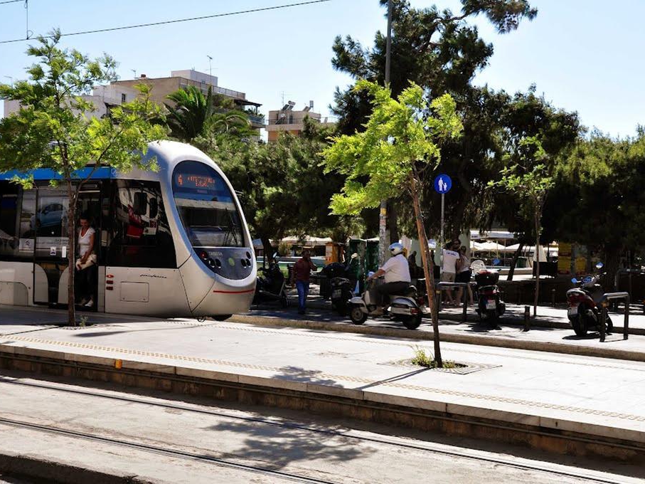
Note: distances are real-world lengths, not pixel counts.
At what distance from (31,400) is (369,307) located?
28.3ft

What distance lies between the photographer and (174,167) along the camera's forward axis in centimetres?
1552

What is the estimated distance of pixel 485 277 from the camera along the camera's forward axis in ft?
60.5

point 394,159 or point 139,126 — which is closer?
point 394,159

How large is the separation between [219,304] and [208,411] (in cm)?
647

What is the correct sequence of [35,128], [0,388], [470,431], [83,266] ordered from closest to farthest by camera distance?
[470,431] < [0,388] < [35,128] < [83,266]

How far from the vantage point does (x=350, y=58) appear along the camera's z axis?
26.1m

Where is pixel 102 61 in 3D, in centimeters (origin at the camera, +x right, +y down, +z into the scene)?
(-371, -304, 1442)

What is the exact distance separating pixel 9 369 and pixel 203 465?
6198 mm

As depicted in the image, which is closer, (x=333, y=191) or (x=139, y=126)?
(x=139, y=126)

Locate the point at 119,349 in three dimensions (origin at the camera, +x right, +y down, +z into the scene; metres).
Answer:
(-2.72, 1.45, 11.45)

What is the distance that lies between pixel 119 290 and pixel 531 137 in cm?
1405

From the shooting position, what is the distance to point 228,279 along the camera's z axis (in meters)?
15.4

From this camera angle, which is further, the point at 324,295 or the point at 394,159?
the point at 324,295

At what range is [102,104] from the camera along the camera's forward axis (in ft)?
257

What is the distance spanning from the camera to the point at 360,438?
7.71 meters

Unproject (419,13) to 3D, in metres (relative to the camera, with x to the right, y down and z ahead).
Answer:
(2.90, -6.84, 25.50)

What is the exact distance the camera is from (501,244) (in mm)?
57149

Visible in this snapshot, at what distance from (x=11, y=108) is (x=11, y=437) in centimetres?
7703

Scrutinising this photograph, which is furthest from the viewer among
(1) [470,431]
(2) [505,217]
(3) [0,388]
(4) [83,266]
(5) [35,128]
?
(2) [505,217]

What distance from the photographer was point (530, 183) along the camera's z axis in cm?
2077

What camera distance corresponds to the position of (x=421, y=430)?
8.13 m

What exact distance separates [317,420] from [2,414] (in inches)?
121
